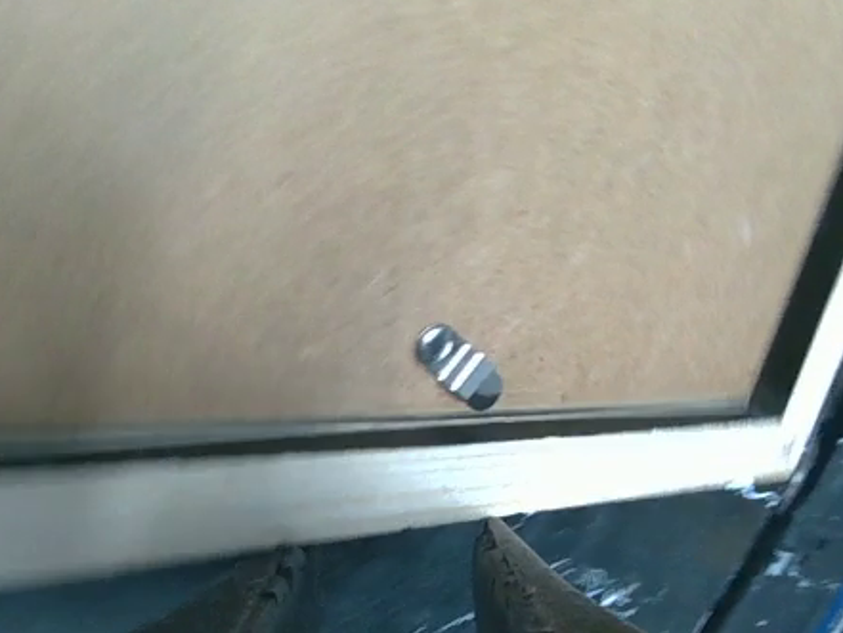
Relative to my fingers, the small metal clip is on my right.
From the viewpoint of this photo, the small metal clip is 15.6 centimeters away.
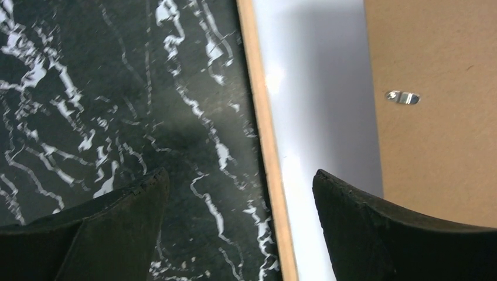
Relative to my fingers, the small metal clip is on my right.
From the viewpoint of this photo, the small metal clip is 18.6 centimeters away.
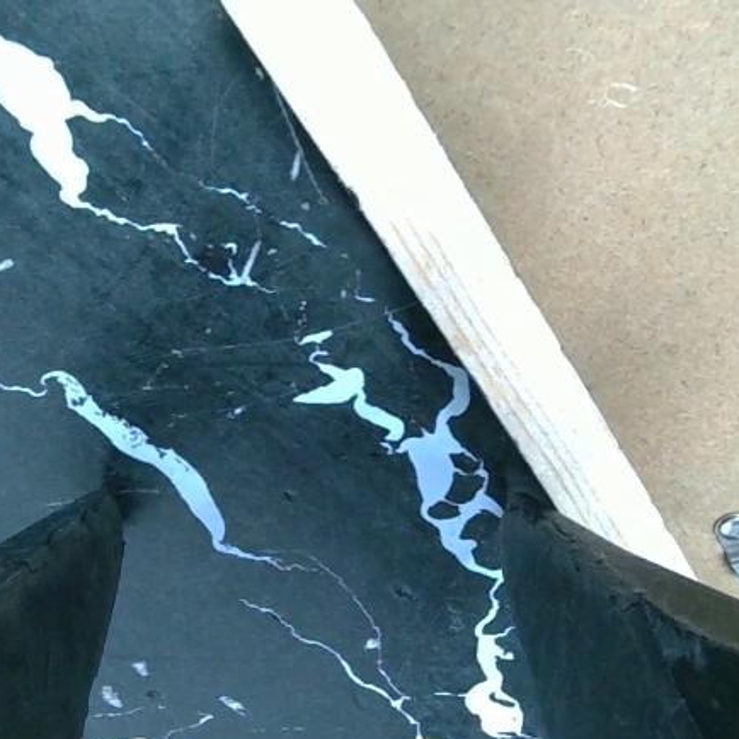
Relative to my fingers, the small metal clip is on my right.
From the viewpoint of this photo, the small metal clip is 15.5 centimeters away.
